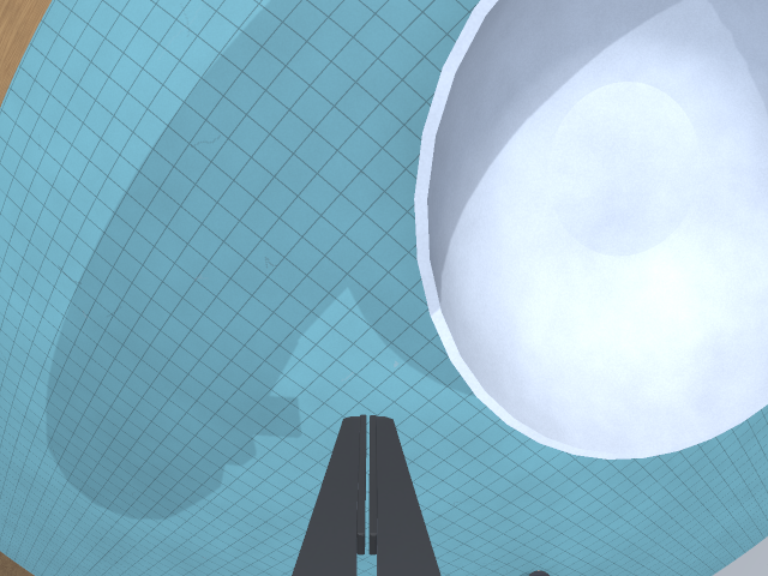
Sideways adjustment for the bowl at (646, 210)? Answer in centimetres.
The horizontal offset in the image from the tool tip to the bowl at (646, 210) is 11 centimetres to the right.
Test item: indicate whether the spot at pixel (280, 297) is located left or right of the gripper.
Measured against the claw, the spot at pixel (280, 297) lies left.
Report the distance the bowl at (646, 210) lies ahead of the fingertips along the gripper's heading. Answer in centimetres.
The along-axis distance from the fingertips to the bowl at (646, 210) works out to 9 centimetres.
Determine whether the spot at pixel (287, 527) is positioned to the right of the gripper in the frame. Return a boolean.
False
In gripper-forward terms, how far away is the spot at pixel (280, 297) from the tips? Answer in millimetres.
Only counting the approach direction, the spot at pixel (280, 297) is forward of the fingertip plane by 95 millimetres.
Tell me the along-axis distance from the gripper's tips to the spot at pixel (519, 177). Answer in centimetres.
Along where the gripper points, the separation between its tips and the spot at pixel (519, 177) is 8 centimetres.
